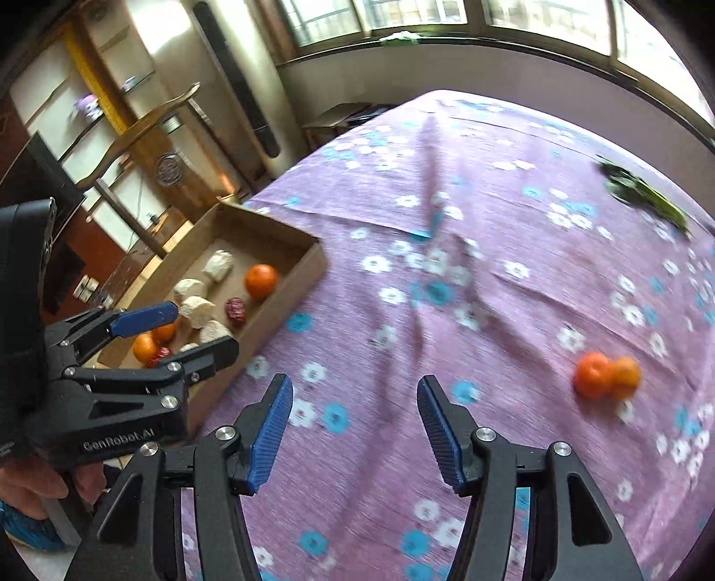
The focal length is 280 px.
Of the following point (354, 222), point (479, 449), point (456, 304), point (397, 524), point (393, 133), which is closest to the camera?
point (479, 449)

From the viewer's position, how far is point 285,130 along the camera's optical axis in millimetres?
1548

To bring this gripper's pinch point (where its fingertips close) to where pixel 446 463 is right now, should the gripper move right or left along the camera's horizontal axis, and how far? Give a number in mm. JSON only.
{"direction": "right", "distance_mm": 28}

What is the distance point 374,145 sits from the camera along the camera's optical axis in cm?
38.4

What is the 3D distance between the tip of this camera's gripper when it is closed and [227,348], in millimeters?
77

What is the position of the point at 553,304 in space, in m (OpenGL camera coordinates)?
(0.169, 0.003, -0.188)

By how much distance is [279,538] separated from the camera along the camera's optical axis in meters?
0.15

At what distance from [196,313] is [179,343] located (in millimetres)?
52

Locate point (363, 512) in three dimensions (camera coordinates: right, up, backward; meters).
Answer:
(0.007, -0.140, -0.150)

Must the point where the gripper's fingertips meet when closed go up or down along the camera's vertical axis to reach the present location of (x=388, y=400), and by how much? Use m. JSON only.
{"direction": "down", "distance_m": 0.031}

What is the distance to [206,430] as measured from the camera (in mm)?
210

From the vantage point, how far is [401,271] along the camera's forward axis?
0.818 feet

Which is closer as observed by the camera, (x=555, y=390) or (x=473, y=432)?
(x=473, y=432)

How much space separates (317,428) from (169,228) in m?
1.78

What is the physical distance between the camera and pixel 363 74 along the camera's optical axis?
3.628ft

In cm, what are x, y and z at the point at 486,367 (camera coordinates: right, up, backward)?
(9.8, -4.4, -18.3)

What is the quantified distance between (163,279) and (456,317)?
1.169ft

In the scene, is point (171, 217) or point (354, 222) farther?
point (171, 217)

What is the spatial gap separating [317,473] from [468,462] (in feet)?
0.48

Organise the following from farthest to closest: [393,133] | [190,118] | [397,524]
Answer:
1. [190,118]
2. [393,133]
3. [397,524]

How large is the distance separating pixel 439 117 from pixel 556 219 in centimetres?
30.4

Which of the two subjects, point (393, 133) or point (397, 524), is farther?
point (393, 133)

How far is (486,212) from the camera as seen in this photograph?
0.846ft

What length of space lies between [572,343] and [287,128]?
1.96 meters

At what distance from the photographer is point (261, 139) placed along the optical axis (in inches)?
59.55

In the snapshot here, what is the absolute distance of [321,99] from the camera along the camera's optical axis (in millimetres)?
1411

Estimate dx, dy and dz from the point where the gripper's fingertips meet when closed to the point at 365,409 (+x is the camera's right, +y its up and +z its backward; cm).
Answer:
(0.8, -3.8, -6.3)
